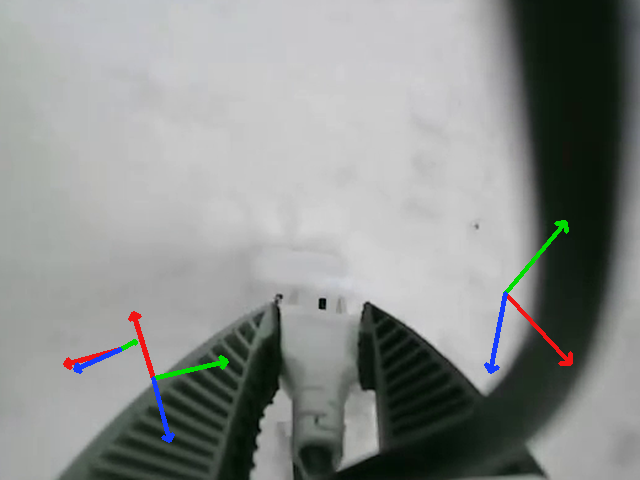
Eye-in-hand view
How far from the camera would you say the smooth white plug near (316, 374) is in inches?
Its depth is about 4.6 in.
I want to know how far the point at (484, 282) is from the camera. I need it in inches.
I'd estimate 6.3 in.
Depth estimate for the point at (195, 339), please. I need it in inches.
Roughly 6.7 in.
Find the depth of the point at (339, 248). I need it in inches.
About 6.2 in.
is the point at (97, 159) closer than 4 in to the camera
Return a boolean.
False
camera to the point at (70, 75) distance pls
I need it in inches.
That's 5.6 in.
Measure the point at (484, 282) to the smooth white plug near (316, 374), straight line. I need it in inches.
About 2.6 in.
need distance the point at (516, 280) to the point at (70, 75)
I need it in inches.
About 5.2 in, straight-line.
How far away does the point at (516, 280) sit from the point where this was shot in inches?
Somewhere near 6.3 in.
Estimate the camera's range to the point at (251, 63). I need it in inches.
Estimated at 5.5 in.
